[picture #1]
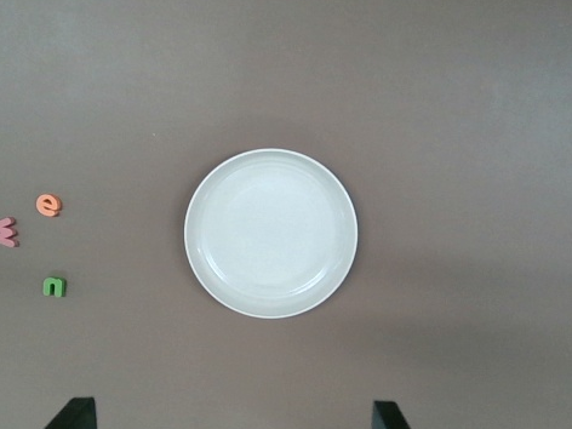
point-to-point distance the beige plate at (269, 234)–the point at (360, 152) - 14 centimetres
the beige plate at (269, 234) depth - 56 centimetres
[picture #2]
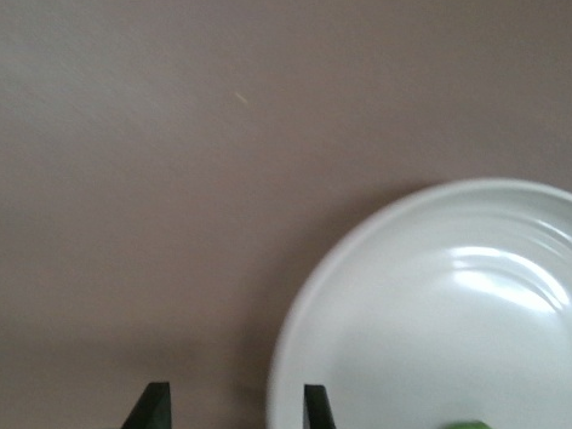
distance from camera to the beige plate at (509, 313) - 23 centimetres
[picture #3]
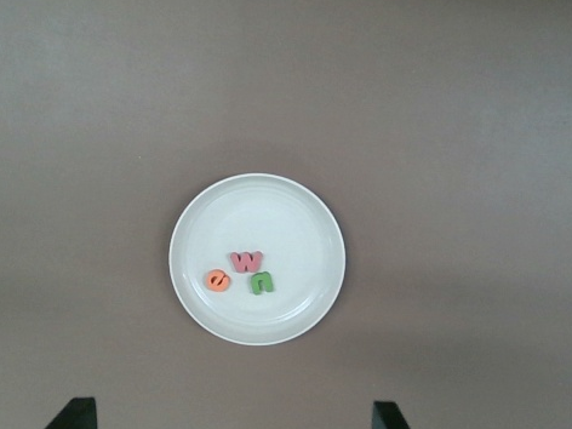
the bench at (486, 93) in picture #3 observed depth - 53 centimetres
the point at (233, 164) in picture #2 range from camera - 22 centimetres
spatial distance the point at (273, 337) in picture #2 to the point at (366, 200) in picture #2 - 8 centimetres
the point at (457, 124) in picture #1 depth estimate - 54 centimetres
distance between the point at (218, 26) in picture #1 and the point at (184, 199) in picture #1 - 20 centimetres
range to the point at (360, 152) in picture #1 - 55 centimetres
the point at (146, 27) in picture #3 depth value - 51 centimetres
